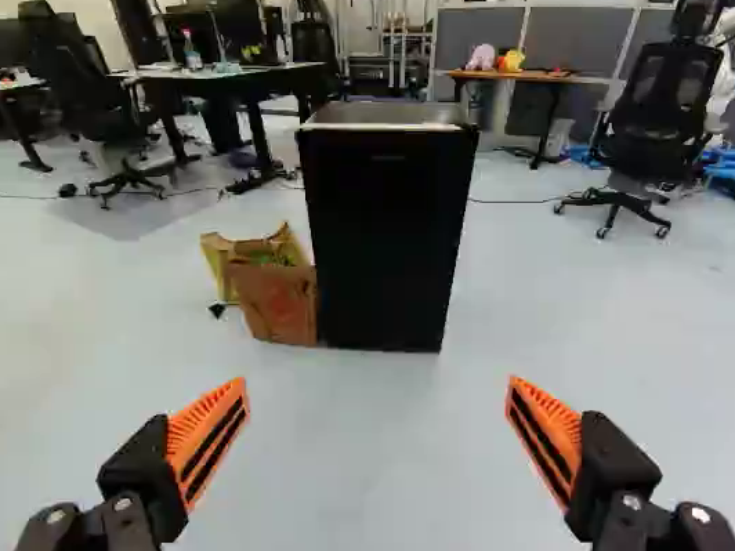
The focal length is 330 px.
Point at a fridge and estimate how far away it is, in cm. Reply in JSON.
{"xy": [387, 232], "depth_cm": 96.6}
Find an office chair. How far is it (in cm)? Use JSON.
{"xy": [654, 122], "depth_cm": 170.0}
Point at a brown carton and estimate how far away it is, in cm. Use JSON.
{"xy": [275, 304], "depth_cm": 126.7}
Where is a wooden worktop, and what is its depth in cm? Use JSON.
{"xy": [547, 78], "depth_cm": 260.4}
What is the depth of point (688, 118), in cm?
161.8
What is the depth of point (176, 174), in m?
2.817
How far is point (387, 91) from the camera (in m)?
5.455
